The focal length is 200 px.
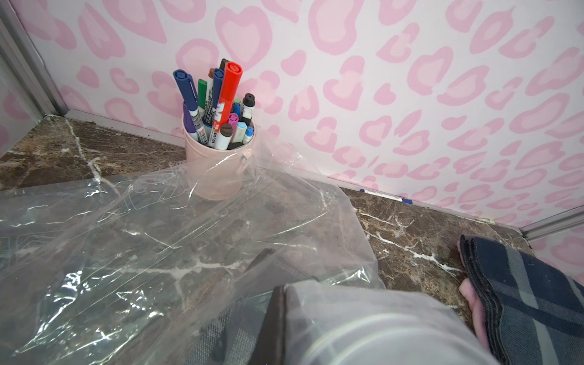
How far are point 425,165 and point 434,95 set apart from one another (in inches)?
6.40

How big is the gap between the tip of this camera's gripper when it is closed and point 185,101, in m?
0.202

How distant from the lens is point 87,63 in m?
0.308

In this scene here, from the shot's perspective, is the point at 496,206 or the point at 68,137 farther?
the point at 496,206

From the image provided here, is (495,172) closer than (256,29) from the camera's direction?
No

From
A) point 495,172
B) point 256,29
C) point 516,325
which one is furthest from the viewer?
point 495,172

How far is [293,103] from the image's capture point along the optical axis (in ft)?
1.137

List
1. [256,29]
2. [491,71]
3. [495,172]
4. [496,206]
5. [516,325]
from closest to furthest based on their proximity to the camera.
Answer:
1. [256,29]
2. [491,71]
3. [516,325]
4. [495,172]
5. [496,206]

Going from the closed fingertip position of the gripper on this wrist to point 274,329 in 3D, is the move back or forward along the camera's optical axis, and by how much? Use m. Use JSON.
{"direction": "back", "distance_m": 0.026}

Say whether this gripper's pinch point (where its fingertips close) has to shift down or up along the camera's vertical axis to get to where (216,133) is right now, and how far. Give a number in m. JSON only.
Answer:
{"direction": "up", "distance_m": 0.106}

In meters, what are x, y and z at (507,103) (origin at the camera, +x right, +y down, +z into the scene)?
(0.369, -0.122, 0.338)

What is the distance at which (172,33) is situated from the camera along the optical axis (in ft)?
0.902

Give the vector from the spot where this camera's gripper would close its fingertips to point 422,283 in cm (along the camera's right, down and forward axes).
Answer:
(25.5, 12.8, 28.5)

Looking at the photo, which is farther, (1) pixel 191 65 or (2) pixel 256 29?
(1) pixel 191 65

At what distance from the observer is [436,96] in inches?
13.09

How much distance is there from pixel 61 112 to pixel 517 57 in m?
0.725

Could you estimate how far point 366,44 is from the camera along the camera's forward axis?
281mm

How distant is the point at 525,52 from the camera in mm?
284

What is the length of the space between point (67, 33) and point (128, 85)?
8.2 cm

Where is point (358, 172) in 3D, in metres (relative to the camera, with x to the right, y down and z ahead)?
(0.167, -0.021, 0.466)

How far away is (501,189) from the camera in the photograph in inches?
19.65

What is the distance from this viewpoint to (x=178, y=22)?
0.265m

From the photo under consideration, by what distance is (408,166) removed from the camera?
0.448m

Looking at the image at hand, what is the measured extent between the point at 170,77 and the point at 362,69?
0.970 feet

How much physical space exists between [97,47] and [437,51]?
1.582ft

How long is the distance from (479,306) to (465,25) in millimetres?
433

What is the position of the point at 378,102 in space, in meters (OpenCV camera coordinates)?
(0.156, -0.125, 0.343)
